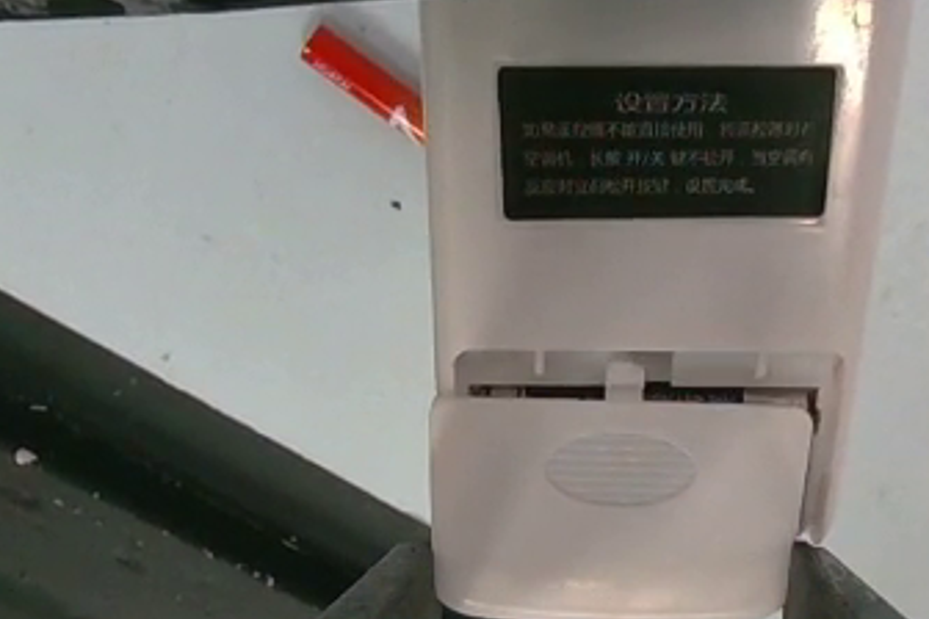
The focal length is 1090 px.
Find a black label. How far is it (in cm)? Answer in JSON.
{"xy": [626, 142], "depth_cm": 12.3}
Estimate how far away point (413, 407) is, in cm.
31.9
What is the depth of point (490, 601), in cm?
14.7
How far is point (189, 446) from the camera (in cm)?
32.5
